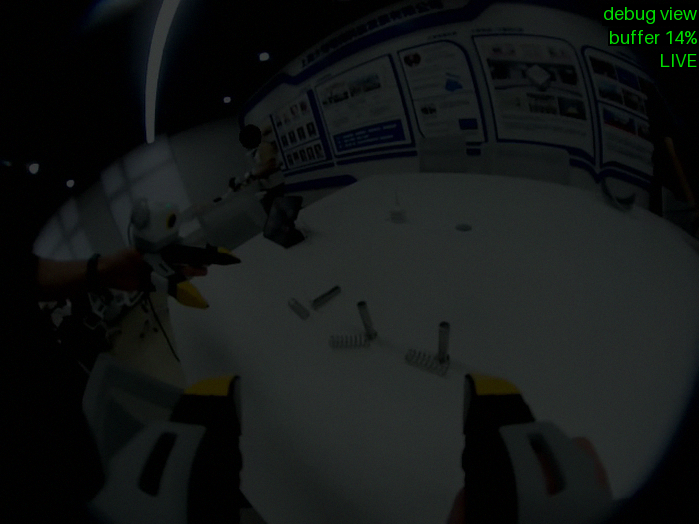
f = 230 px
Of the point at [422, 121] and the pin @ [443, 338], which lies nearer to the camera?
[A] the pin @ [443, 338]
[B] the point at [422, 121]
A
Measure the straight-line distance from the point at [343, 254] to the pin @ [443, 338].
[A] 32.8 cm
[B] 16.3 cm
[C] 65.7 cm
A
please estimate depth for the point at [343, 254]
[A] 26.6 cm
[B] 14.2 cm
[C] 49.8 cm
C
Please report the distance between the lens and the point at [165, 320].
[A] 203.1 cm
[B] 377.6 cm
A
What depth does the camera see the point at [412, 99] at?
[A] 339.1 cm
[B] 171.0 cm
B
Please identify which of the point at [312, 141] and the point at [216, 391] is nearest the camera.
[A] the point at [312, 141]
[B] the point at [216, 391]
B
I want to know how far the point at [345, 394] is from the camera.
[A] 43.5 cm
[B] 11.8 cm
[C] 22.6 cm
C
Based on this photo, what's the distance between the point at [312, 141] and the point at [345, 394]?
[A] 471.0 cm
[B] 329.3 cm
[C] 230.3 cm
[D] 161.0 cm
B
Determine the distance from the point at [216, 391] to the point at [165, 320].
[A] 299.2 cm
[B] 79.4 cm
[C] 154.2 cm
A
